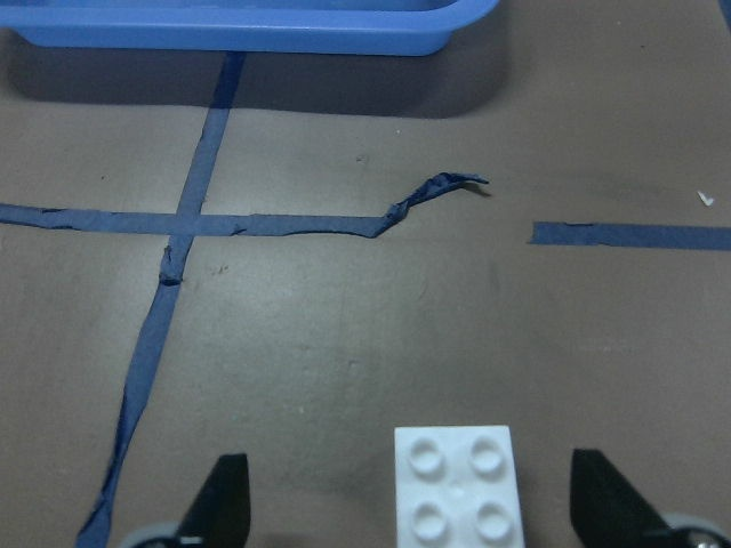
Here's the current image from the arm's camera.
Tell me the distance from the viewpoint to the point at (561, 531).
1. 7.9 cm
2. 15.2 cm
2
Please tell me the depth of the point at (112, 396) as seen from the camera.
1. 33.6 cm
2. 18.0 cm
2
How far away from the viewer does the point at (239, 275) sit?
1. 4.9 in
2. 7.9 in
2
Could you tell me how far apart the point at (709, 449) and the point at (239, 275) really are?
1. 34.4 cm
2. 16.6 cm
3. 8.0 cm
2
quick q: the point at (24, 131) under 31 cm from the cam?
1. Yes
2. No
1
